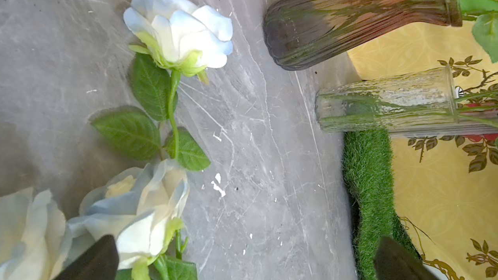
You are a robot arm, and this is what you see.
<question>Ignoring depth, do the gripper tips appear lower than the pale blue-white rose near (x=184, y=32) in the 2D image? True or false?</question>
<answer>True.</answer>
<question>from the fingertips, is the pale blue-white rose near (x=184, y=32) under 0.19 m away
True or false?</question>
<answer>True.</answer>
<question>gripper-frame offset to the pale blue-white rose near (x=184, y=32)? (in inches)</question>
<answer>Left: 1.7 in, then up: 1.7 in, then forward: 5.3 in.</answer>
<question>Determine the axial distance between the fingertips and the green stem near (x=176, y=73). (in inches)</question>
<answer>5.9 in.</answer>
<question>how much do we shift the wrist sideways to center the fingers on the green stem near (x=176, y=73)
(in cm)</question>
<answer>Left: 5.7 cm.</answer>
